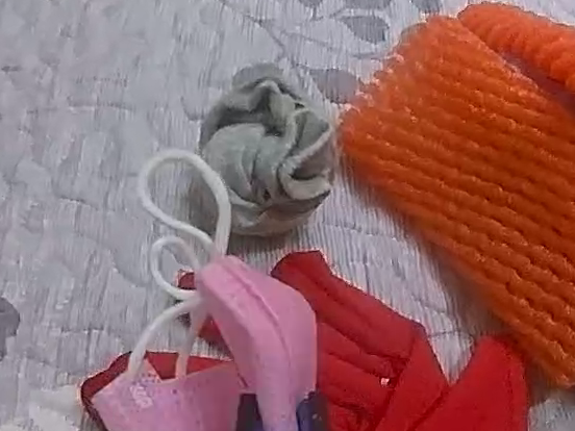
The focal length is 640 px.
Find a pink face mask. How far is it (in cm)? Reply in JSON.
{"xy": [270, 393], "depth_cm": 11.4}
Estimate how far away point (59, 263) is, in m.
0.21
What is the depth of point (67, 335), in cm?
19.7
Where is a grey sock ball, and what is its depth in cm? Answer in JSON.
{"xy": [270, 146], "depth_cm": 19.9}
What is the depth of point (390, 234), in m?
0.23
